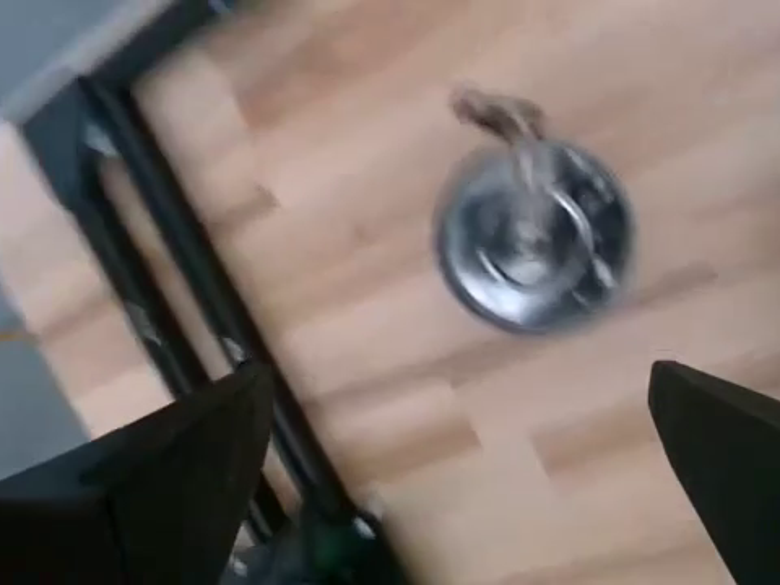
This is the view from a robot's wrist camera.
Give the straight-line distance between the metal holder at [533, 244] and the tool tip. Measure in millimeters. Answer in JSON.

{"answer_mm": 105}

